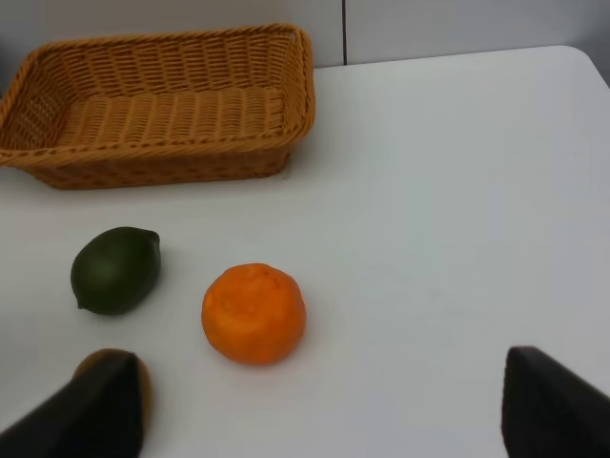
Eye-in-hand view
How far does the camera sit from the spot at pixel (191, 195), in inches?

Seen from the camera, the spot at pixel (191, 195) lies at a depth of 21.8 in.

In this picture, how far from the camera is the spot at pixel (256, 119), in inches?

The camera sees the spot at pixel (256, 119) at a depth of 25.2 in.

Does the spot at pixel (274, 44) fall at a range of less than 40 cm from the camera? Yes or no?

No.

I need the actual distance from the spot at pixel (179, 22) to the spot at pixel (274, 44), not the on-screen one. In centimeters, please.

The real-world distance between the spot at pixel (179, 22) and the spot at pixel (274, 44) is approximately 10.9 cm.

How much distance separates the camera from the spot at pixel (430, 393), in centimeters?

In this image, the depth of the spot at pixel (430, 393) is roughly 40.0 cm.

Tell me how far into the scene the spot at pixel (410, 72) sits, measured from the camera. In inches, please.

The range from the camera to the spot at pixel (410, 72) is 26.5 in.

